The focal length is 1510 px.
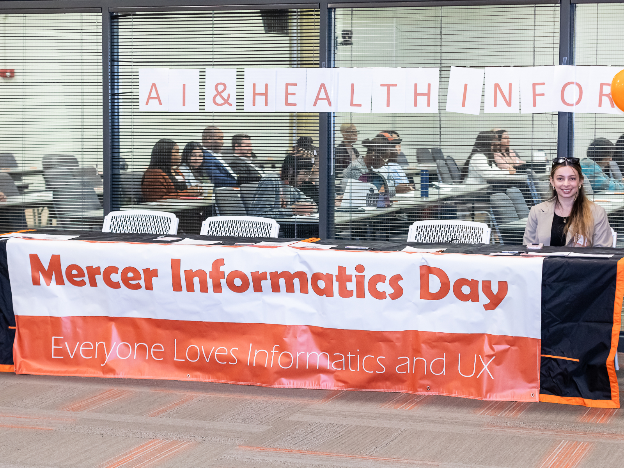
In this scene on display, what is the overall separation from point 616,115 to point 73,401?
14.3 feet

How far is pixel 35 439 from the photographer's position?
6625mm

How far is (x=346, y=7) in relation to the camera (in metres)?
10.9

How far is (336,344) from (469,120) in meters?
3.09

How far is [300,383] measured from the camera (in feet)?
26.7

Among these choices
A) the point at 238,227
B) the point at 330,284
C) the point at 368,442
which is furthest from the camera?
the point at 238,227

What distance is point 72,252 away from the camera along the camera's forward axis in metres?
8.57

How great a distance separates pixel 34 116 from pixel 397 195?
3.01 metres

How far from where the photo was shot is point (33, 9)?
38.3 feet

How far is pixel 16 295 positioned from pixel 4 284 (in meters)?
0.10

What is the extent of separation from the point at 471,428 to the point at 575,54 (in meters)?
4.05

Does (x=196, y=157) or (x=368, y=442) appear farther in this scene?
(x=196, y=157)

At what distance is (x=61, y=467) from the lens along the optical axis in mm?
6008

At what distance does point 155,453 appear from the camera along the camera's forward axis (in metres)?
6.31

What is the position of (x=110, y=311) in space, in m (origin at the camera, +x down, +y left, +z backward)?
(0.44, 1.14, -8.55)

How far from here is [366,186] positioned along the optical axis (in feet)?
36.2

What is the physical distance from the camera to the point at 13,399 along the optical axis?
25.7 ft

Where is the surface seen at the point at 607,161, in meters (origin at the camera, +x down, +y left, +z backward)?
(-0.49, -2.00, -10.21)

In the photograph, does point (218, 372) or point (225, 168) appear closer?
point (218, 372)

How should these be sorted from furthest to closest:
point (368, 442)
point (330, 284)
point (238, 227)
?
1. point (238, 227)
2. point (330, 284)
3. point (368, 442)

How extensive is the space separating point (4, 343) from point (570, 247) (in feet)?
10.8

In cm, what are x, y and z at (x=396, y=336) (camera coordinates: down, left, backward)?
(54, -44, -786)

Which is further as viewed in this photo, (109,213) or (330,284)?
(109,213)
